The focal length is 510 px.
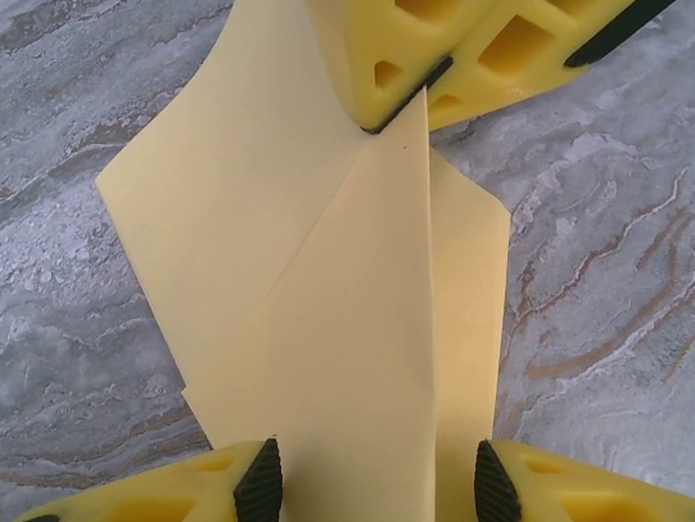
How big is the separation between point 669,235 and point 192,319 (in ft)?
0.42

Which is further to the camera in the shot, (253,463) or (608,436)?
(608,436)

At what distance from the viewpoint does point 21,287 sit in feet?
0.53

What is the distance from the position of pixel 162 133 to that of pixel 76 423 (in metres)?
0.10

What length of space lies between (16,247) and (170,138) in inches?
2.44

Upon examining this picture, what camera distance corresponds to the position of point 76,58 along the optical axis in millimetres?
215

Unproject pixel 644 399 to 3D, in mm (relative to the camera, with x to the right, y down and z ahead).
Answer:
(66, 31, 107)

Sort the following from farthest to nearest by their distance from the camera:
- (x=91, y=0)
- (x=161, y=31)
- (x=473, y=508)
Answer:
(x=91, y=0) > (x=161, y=31) > (x=473, y=508)

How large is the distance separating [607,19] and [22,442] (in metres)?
0.16

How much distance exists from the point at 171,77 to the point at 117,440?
0.13 m

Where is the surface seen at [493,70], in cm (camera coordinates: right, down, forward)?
(2.5, -3.2, 8.5)

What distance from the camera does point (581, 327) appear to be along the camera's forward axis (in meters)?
0.12

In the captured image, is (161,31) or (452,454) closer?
(452,454)

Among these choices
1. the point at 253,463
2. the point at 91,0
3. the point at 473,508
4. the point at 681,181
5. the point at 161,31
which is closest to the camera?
the point at 253,463

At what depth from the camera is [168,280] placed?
148 millimetres

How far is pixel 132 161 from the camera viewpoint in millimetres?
175

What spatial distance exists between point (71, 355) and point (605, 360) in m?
0.14

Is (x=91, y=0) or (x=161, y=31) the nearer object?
(x=161, y=31)

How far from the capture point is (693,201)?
0.13 meters

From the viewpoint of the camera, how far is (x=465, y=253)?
0.13m

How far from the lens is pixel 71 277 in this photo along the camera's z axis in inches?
6.24

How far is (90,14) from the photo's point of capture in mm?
229

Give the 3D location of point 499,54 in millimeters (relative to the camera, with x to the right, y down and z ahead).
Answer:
(26, -35, 86)
